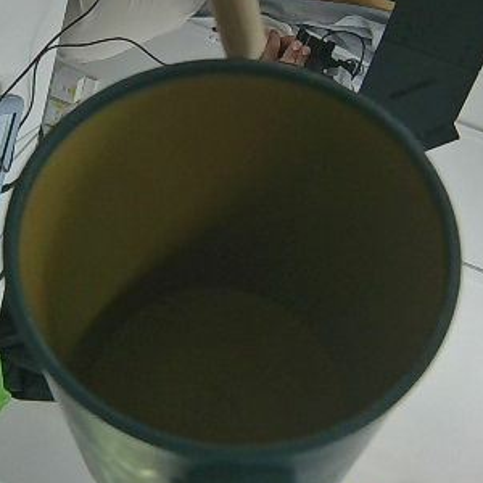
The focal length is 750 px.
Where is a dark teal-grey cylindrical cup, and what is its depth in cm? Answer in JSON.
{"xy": [231, 242], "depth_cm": 17.4}
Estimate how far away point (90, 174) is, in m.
0.141
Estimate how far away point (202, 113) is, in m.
0.144
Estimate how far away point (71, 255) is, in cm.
15.0
